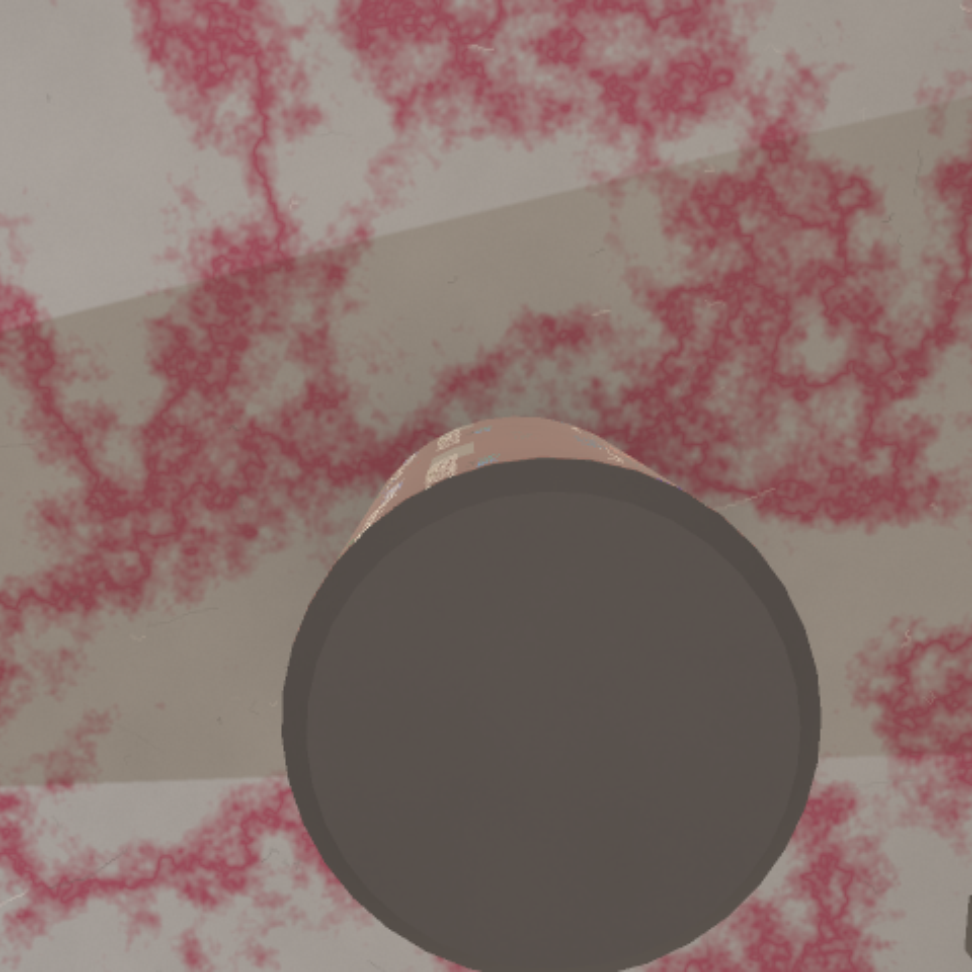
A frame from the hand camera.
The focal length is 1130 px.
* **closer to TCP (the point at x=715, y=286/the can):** can
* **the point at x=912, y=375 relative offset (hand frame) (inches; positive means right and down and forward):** (+4, -2, +6)
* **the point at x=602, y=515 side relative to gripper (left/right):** right
